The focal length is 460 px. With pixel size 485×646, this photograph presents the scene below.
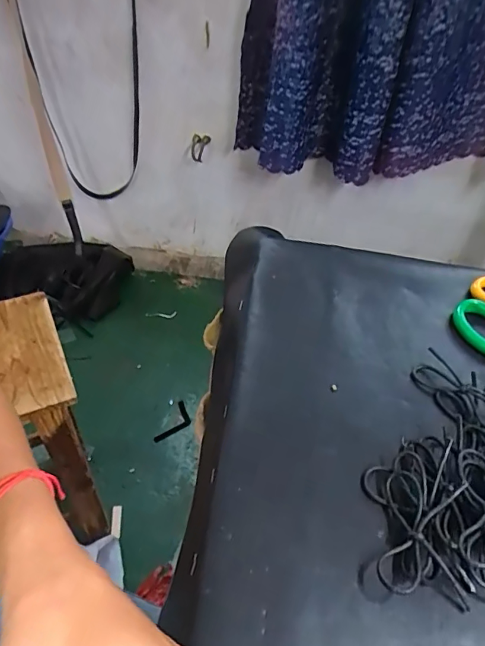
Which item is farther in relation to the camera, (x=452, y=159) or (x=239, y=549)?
(x=452, y=159)

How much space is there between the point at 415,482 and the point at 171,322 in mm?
1146

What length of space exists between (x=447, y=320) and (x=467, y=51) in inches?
29.19

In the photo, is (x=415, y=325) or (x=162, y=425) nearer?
(x=415, y=325)

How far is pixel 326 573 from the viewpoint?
257 millimetres

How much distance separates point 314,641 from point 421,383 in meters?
0.195

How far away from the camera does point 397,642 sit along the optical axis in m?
0.236

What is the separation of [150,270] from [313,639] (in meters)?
1.360

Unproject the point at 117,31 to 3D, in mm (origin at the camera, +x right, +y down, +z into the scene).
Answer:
(-289, -674, 1071)

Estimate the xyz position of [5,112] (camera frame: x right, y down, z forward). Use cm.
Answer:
(-59.8, -53.3, 117.3)

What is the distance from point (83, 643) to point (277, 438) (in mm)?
180

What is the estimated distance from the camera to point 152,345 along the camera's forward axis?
132.6 cm

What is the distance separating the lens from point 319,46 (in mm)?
1174

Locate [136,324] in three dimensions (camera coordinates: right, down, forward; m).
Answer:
(-0.316, 0.004, 1.380)

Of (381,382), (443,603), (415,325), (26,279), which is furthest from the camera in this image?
(26,279)

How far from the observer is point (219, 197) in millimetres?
1389

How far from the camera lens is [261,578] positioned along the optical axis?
252 mm

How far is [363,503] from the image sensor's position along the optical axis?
28.7cm

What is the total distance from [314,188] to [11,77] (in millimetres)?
798

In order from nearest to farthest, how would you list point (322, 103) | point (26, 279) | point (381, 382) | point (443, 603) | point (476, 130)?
1. point (443, 603)
2. point (381, 382)
3. point (476, 130)
4. point (322, 103)
5. point (26, 279)

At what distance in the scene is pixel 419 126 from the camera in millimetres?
1011

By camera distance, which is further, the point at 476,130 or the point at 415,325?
the point at 476,130

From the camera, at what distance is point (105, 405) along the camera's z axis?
1.209 metres
